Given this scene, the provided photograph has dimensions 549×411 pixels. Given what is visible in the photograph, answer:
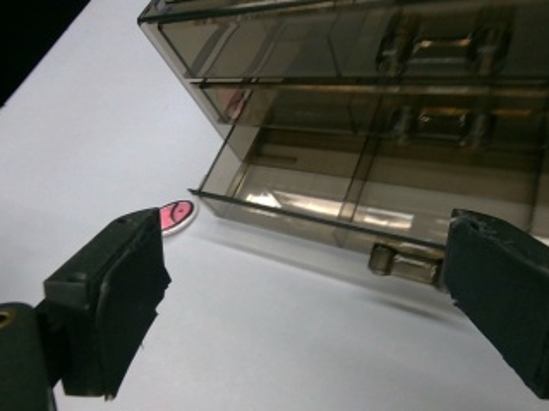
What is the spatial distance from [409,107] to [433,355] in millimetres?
96

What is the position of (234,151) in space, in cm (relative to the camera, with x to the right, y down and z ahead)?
(-2.3, -3.0, 21.0)

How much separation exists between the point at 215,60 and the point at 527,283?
13.6cm

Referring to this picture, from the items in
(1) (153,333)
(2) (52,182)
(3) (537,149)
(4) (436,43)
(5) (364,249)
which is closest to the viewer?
(4) (436,43)

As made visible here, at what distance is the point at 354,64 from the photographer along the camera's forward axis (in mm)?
129

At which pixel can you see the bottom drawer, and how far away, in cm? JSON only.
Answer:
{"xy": [386, 220], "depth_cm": 18.0}

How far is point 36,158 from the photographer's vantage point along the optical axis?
1.079ft

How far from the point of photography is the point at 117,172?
27.7cm

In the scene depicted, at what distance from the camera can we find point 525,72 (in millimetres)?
108

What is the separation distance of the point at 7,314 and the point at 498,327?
0.091 metres

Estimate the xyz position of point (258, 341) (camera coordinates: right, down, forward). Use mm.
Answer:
(-8, 64, 174)

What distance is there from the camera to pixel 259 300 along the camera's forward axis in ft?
0.603

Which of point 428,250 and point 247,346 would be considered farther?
point 247,346

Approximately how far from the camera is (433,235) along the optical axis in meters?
0.168

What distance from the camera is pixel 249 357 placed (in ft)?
0.564

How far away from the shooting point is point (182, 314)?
196mm

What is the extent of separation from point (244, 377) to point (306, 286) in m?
0.050

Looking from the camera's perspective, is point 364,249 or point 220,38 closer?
point 220,38
